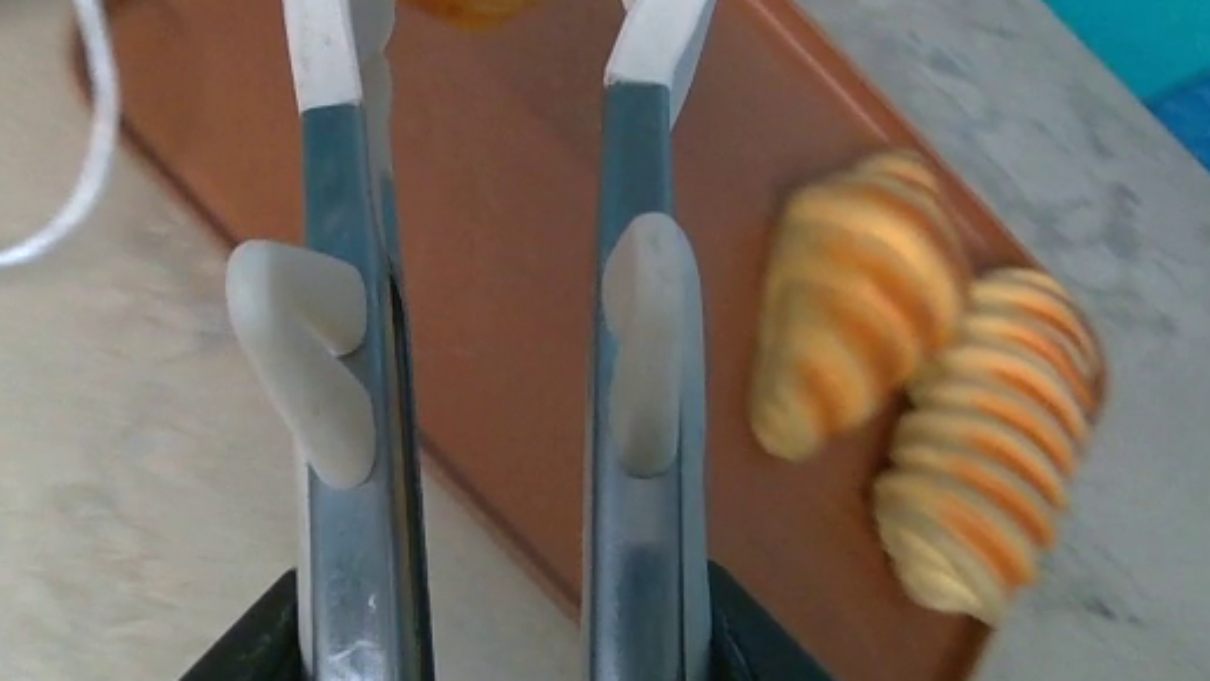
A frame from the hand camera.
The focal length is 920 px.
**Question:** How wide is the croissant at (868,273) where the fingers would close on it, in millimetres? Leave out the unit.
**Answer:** 73

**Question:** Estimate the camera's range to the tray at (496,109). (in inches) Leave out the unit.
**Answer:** 14

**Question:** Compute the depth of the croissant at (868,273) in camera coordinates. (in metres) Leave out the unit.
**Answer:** 0.33

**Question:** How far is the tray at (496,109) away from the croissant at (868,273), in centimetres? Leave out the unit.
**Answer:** 15

